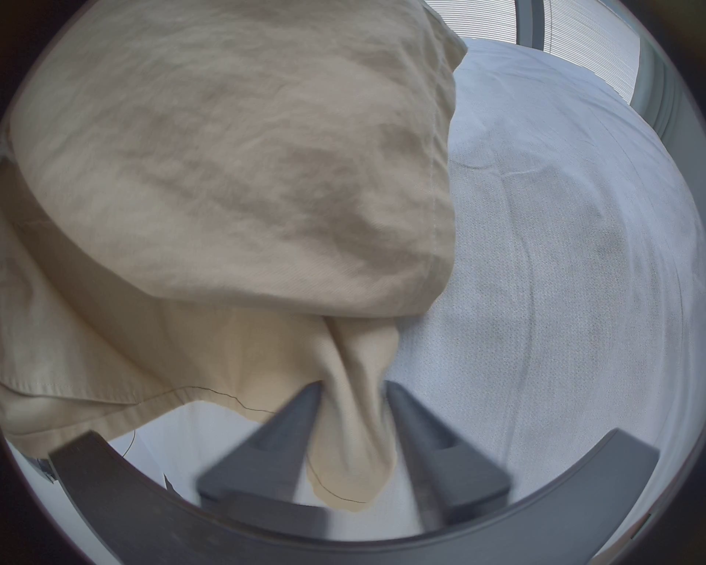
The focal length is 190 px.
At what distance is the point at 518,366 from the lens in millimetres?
80

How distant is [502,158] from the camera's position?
117mm

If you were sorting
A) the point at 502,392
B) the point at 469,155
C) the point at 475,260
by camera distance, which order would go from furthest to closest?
the point at 469,155
the point at 475,260
the point at 502,392

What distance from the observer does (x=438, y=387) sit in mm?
92

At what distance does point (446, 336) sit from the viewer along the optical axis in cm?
10.0

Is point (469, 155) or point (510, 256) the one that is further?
point (469, 155)

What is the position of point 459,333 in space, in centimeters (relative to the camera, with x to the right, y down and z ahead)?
(6.1, 2.8, 9.8)

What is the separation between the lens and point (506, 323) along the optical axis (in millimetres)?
89

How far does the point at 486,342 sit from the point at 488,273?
1.63 inches

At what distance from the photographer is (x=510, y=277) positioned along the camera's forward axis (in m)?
0.095

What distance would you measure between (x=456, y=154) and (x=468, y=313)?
0.441 feet

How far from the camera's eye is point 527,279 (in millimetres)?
91

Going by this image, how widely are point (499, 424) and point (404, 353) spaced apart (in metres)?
0.071

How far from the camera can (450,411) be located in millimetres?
86

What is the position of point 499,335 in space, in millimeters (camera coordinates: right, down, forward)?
(83, 30, 89)

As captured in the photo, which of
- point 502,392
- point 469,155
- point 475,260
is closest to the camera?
point 502,392

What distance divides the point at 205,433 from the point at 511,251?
30.1 cm

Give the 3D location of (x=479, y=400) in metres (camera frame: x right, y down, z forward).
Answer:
(0.070, 0.064, 0.082)

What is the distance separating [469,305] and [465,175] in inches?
4.04

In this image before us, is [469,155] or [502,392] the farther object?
[469,155]

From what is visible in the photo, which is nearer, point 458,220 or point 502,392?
point 502,392

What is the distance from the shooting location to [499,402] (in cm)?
7.8

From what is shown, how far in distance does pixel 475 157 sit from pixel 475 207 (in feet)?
0.188
